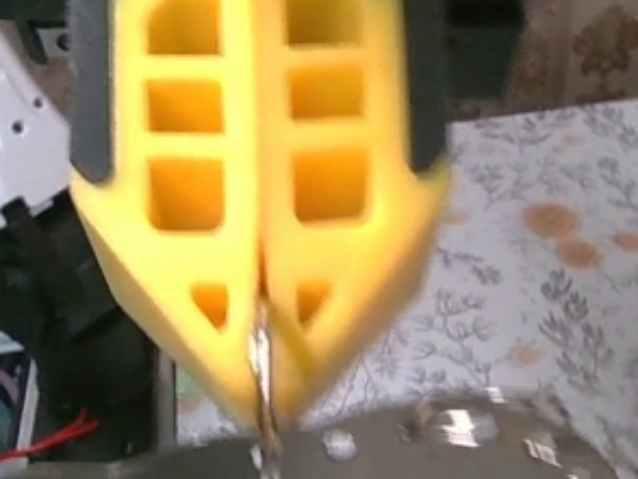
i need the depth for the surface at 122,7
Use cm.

Estimated at 11.2 centimeters.

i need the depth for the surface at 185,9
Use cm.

Estimated at 11.4 centimeters.

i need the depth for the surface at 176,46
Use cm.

Estimated at 11.7 centimeters.

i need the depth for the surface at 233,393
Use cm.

Estimated at 10.6 centimeters.

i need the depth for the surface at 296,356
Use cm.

Estimated at 10.8 centimeters.

